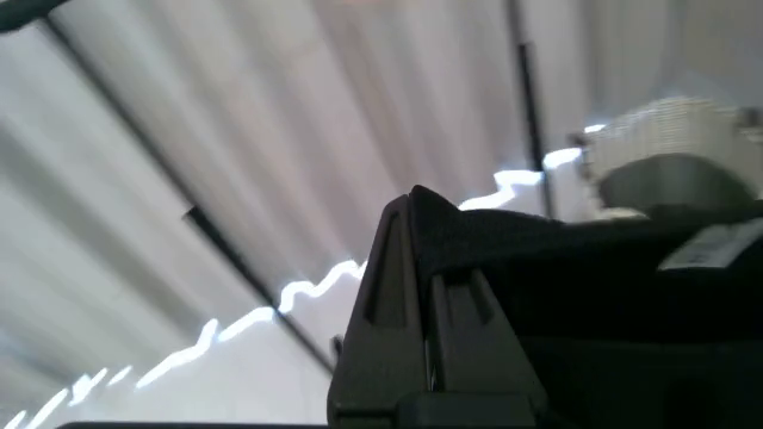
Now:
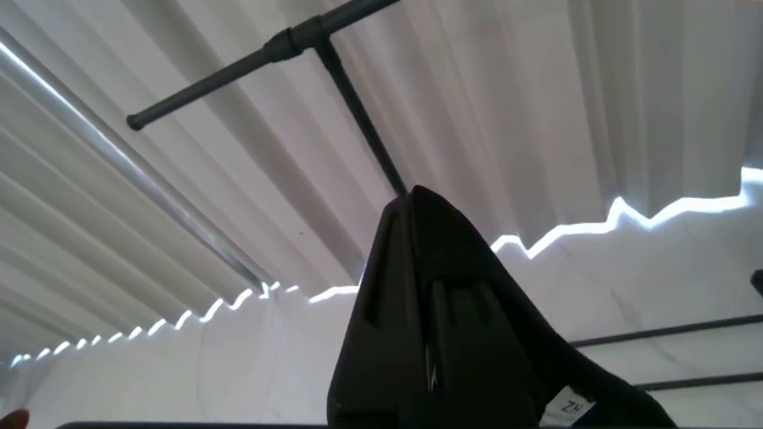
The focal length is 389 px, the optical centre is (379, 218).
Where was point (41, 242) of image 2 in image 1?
out of view
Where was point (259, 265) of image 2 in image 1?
[67, 352]
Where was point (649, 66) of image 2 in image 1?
[408, 92]
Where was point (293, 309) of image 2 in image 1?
[118, 398]
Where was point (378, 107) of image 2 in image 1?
[183, 144]
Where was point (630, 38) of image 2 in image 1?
[387, 71]
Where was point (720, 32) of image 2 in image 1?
[446, 66]
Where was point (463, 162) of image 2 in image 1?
[279, 192]
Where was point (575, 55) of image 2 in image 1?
[349, 85]
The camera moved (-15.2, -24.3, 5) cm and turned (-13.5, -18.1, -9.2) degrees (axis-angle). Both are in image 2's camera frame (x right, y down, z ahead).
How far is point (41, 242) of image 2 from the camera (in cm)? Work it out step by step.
Match in image 1: out of view, so can't triangulate
Depth by eye ≈ 163.8 cm
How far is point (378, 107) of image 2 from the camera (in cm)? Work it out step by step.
Match in image 1: (183, 144)
Lens distortion: small
Corrected for the turn = (183, 144) rotated by (13.5, 18.1, 9.2) degrees = (331, 34)
Disparity in y = 34 - 107 = -73 px
Pixels from centre = 34 - 218 = -184 px
Depth = (focal length * move down - pixels from centre * move ahead) / disparity = (389 * (-24.3) - (-184) * 5) / (-73) = (-9452.7 - (-920)) / (-73) = -8532.7 / (-73) = 116.9 cm
